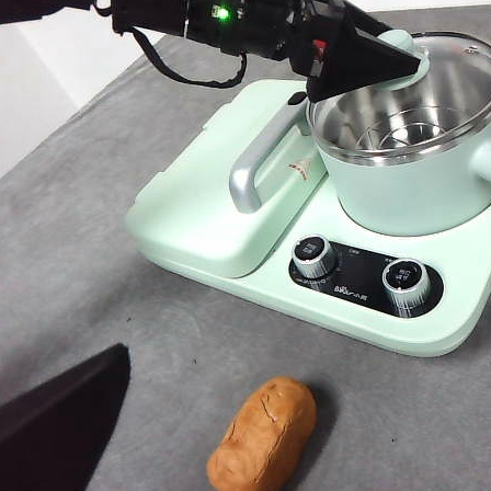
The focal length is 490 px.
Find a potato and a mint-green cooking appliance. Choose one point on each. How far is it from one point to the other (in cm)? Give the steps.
Potato: at (263, 438), depth: about 34.4 cm
Mint-green cooking appliance: at (281, 269), depth: about 42.9 cm
Gap across the image: about 11.3 cm
Depth gap = 42.9 - 34.4 = 8.5 cm
Total distance = sqrt(gap across the image^2 + depth gap^2) = sqrt(11.3^2 + 8.5^2) = 14.1 cm
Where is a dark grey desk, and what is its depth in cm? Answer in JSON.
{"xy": [83, 263], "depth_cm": 61.9}
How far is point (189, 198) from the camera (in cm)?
48.5
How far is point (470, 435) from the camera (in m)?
0.35
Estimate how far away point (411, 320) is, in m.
0.36
